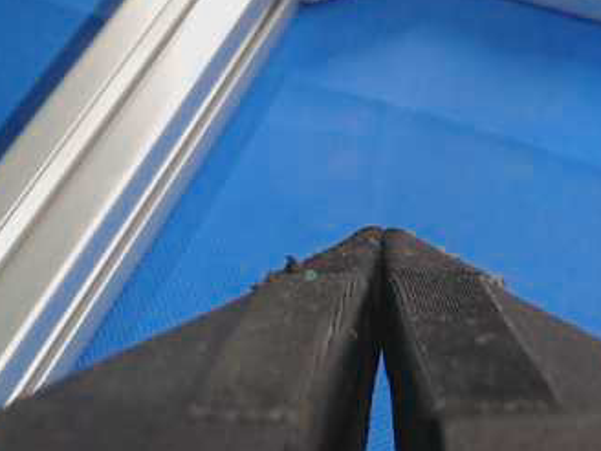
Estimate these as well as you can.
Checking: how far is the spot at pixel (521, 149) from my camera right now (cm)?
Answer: Looks like 30.4 centimeters.
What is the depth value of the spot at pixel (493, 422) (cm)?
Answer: It's about 7.4 centimeters away.
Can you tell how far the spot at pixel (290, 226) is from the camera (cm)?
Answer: Roughly 28.8 centimeters from the viewpoint.
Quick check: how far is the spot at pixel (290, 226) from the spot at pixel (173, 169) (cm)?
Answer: Straight line: 3.2 centimeters.
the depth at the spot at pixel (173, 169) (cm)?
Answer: It's roughly 28.8 centimeters from the lens.
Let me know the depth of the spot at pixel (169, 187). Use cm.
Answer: Looks like 28.5 centimeters.
